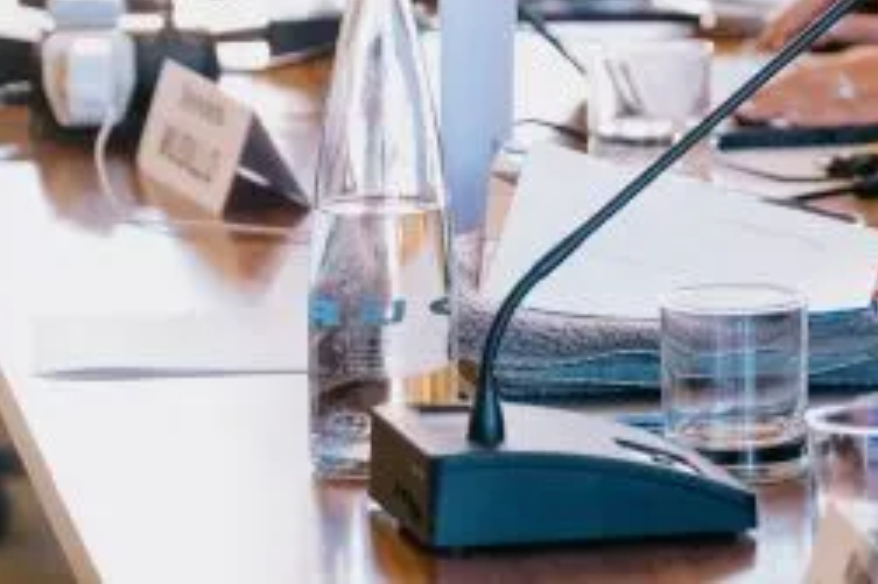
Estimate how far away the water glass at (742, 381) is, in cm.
238.9
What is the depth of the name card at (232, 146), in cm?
318.9
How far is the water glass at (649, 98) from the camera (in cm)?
333.5
